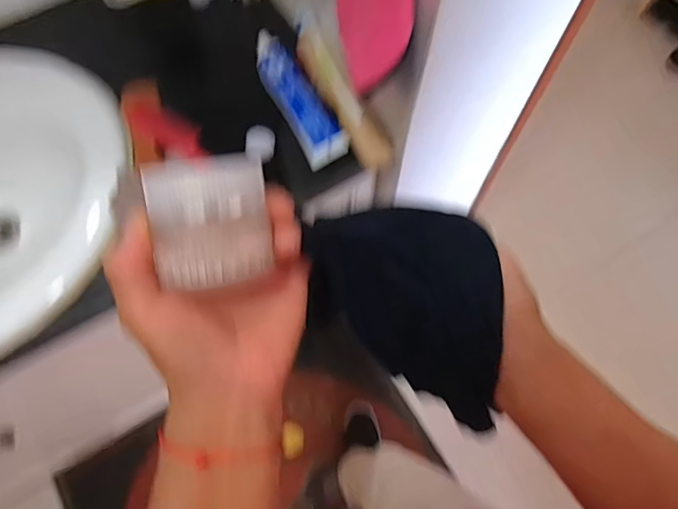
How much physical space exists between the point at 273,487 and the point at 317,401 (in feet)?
3.392

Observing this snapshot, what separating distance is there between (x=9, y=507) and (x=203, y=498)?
1373 mm

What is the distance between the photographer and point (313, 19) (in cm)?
66.8

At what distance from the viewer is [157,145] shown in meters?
0.634

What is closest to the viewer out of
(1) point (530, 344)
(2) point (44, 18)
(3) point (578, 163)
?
(1) point (530, 344)

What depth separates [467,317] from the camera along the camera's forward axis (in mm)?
312

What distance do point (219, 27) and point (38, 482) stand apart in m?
1.285

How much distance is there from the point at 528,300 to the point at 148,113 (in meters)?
0.567

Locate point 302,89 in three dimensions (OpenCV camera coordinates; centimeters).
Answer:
(-5.0, -22.7, 66.3)

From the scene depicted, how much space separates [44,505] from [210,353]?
1.451 m

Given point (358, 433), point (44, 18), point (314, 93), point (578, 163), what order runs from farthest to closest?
point (578, 163), point (358, 433), point (44, 18), point (314, 93)

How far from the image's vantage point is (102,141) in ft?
2.100

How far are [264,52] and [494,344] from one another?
1.793 ft

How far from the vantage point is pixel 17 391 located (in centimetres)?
127.1

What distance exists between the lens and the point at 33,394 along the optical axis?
51.45 inches

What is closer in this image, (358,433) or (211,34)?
(211,34)

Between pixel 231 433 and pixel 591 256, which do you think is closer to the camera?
pixel 231 433

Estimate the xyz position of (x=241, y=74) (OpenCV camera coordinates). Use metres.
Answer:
(-0.163, -0.303, 0.813)

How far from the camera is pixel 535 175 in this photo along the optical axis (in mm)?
1858

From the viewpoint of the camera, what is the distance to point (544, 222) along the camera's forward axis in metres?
1.897

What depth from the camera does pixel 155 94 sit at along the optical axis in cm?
68.6

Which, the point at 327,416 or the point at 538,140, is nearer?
the point at 327,416

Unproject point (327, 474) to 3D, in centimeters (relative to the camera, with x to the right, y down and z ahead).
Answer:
(-3.0, 56.0, 122.9)
